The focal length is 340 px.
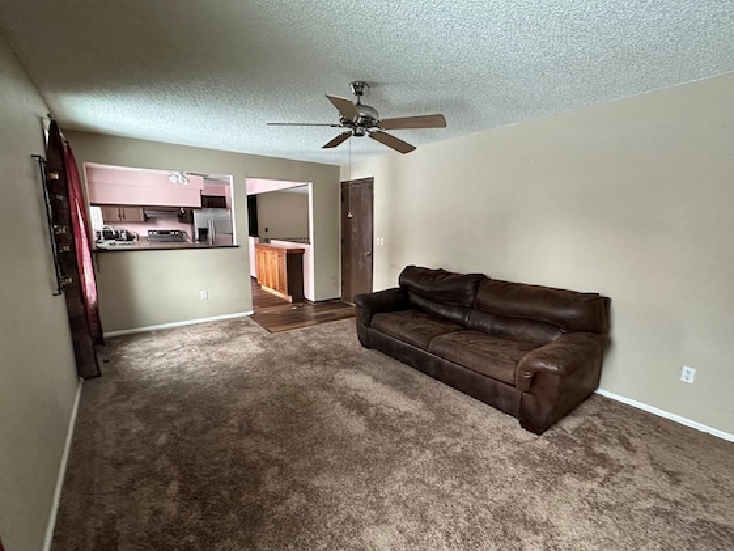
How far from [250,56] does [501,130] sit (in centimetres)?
255

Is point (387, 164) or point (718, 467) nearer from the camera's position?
point (718, 467)

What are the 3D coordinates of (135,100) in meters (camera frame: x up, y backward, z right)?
(1.43, -2.83, -1.89)

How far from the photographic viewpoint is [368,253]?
5.46 m

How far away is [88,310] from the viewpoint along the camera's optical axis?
3.29 meters

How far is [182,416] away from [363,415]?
4.41 feet

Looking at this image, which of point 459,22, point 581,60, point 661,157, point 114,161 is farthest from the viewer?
point 114,161

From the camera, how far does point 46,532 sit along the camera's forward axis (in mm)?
1516

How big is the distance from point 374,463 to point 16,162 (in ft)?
8.61

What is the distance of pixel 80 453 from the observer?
213 centimetres

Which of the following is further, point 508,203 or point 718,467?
point 508,203

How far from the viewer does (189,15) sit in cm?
170

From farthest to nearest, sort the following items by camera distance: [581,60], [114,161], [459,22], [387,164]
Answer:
1. [387,164]
2. [114,161]
3. [581,60]
4. [459,22]

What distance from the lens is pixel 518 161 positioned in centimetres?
337

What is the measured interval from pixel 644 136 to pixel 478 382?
229 centimetres

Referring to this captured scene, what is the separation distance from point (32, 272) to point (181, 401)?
4.48 feet

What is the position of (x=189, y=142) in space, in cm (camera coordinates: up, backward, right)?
(165, -424, -219)

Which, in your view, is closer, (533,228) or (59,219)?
(59,219)

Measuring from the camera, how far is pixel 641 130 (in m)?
2.54

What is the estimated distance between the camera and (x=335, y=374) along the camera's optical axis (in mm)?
3187

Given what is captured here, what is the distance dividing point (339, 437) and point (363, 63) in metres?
2.45

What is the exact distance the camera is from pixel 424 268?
422cm

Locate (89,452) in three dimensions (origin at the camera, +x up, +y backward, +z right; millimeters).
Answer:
(-1111, -2144, -1735)
